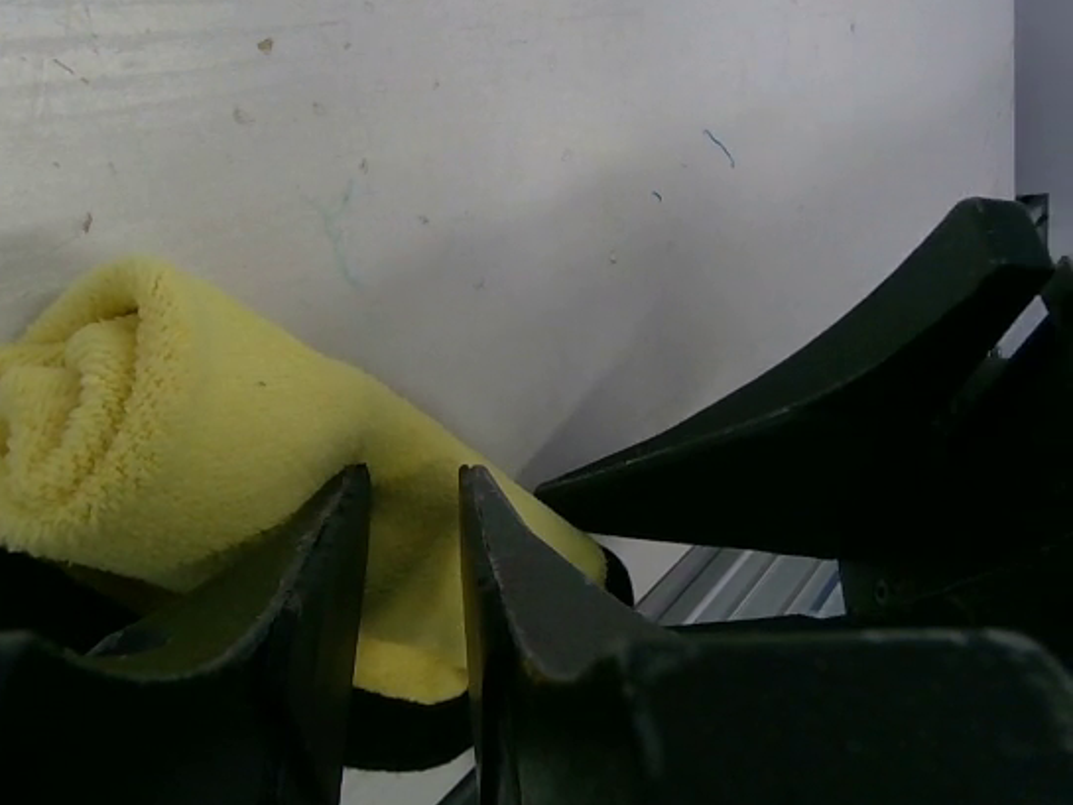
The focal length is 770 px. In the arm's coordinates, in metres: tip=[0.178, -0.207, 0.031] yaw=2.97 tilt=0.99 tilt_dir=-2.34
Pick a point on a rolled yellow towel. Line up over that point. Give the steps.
Rolled yellow towel: pixel (148, 441)
Going straight down, the gripper lands at: (400, 471)
Gap right in the picture ≈ -0.051 m
Gap up in the picture ≈ 0.014 m
Picture right, in the arm's axes = (cos(yaw), sin(yaw)) = (cos(2.97), sin(2.97)) = (-0.985, 0.171)
Picture up, in the arm's axes = (-sin(yaw), cos(yaw)) = (-0.171, -0.985)
Move = gap right · picture right + gap up · picture up = -0.051 · (-0.985, 0.171) + 0.014 · (-0.171, -0.985) = (0.048, -0.023) m
Goal = tip + move = (0.178, -0.207) + (0.048, -0.023) = (0.226, -0.230) m
Distance to move = √(0.048² + (-0.023)²) = 0.053 m
Lined up before the move (within 0.02 m)? 0.053 ≥ 0.02, so no
